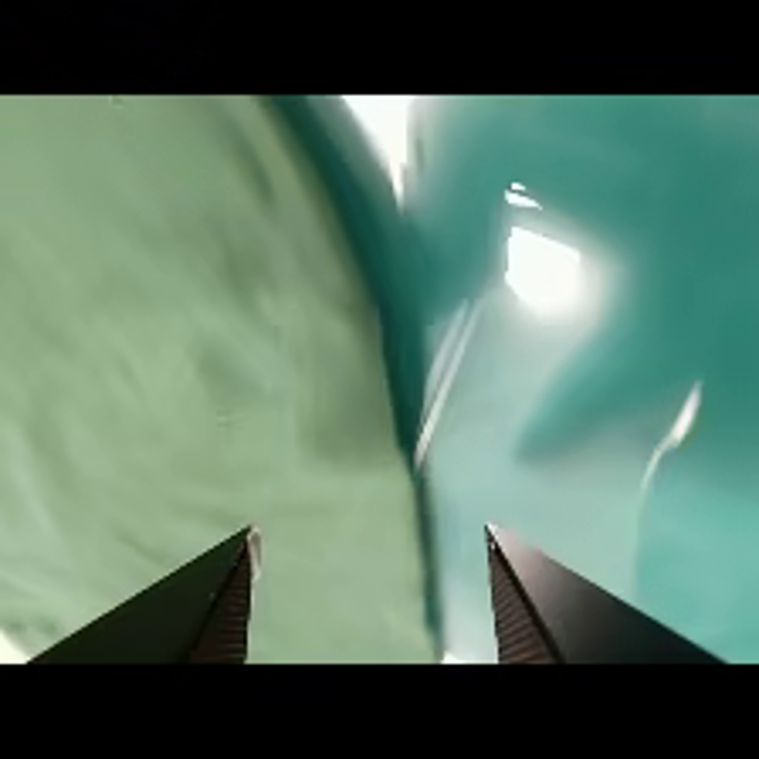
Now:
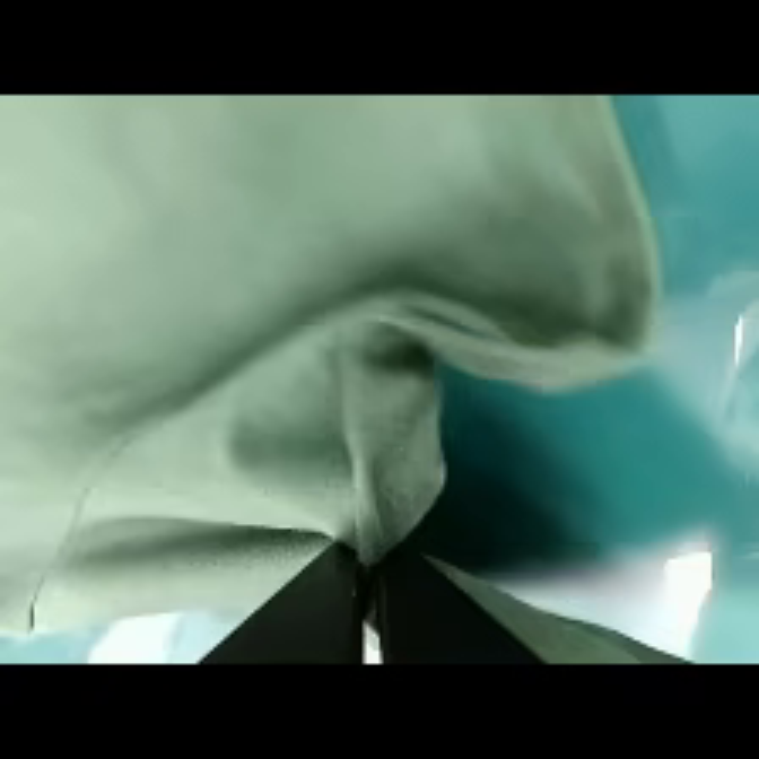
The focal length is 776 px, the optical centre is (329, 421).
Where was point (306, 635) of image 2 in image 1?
on the gripper
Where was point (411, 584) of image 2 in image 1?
on the gripper
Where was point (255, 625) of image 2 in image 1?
on the gripper
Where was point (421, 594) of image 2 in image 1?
on the gripper
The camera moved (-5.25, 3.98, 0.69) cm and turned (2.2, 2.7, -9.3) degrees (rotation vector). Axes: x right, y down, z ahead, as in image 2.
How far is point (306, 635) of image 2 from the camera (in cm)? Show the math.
In image 1: it moves with the camera, so can't triangulate
Depth ≈ 11.4 cm
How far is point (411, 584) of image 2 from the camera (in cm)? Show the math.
In image 1: it moves with the camera, so can't triangulate
Depth ≈ 13.3 cm
